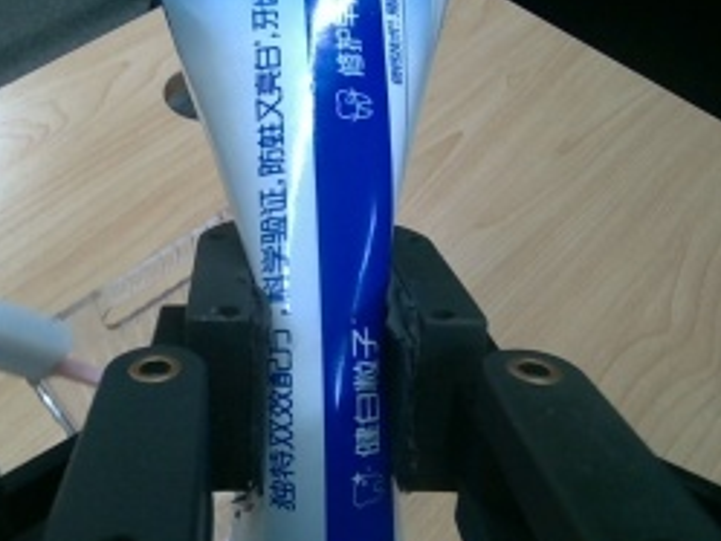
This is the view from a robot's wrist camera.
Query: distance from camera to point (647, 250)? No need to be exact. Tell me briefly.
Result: Estimated at 388 mm.
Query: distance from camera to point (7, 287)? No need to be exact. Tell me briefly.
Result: Estimated at 287 mm.
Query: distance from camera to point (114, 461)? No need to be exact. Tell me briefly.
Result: Estimated at 58 mm.
